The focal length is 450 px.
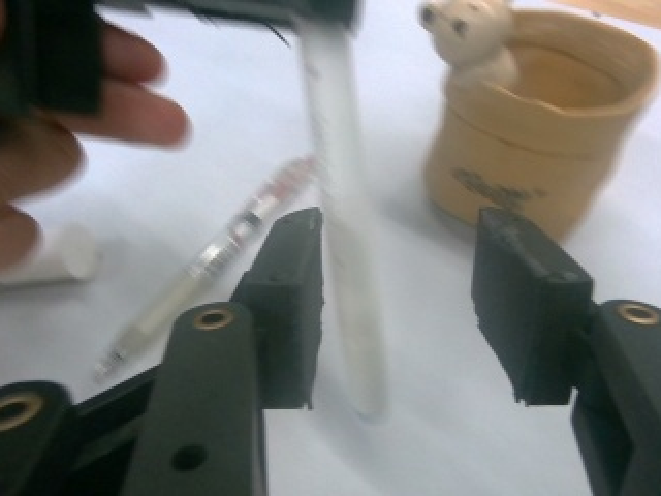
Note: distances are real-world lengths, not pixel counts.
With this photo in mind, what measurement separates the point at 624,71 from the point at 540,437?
146 mm

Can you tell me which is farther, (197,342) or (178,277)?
(178,277)

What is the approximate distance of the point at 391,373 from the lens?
17.7cm

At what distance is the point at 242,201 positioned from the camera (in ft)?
0.800

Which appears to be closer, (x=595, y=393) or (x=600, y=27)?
(x=595, y=393)

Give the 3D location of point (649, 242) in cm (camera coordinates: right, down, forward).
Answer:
(15.0, -0.2, 19.9)

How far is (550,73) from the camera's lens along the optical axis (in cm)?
19.7

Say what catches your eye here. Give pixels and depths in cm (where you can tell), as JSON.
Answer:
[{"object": "short white cap-like cylinder", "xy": [52, 257], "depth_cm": 20.7}, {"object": "clear-barrelled pen", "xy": [209, 265]}]

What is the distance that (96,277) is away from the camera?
0.224 metres

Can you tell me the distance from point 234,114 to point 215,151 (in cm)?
3.5

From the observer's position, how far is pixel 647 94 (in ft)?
0.472

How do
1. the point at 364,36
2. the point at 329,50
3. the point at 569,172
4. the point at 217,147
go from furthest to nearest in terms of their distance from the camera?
the point at 364,36, the point at 217,147, the point at 569,172, the point at 329,50

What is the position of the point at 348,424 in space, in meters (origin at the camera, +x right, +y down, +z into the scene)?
(0.007, 0.066, 0.168)

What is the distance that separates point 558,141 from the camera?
0.153 metres

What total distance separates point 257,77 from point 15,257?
0.213 m

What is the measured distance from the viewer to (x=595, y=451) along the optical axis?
6.7cm

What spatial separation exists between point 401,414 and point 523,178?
0.102 m

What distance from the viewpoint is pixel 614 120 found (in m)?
0.144
